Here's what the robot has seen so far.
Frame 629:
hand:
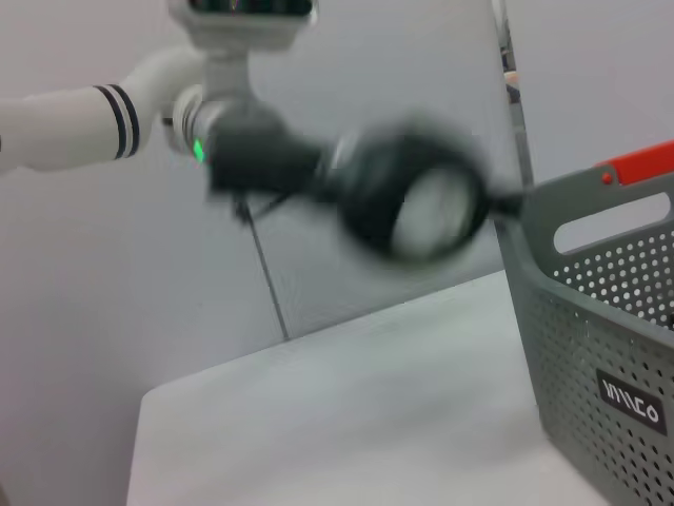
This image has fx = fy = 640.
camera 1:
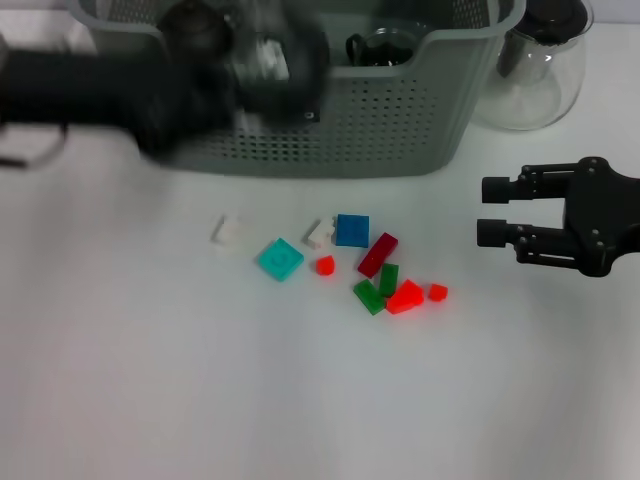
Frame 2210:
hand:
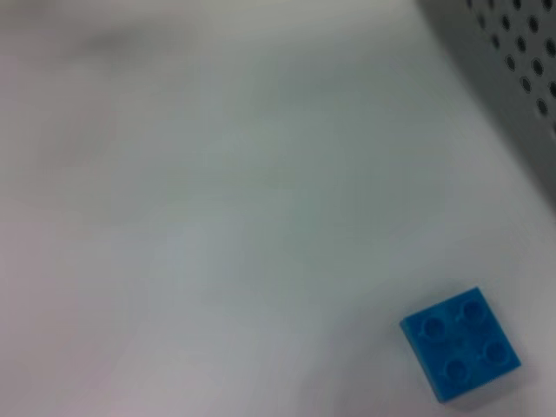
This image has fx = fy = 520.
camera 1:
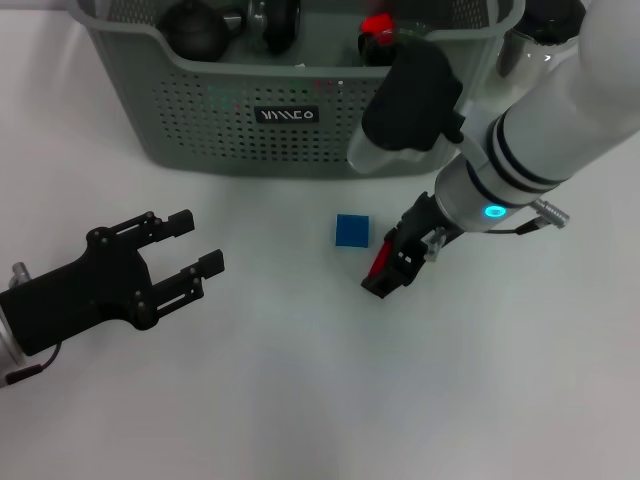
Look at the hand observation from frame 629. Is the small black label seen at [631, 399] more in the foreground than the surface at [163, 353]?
yes

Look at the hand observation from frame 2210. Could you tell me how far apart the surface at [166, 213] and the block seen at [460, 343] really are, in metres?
0.128 m

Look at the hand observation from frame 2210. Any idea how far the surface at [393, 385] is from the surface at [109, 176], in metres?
0.146 m

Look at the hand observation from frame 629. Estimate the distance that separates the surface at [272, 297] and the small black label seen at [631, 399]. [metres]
0.573 m

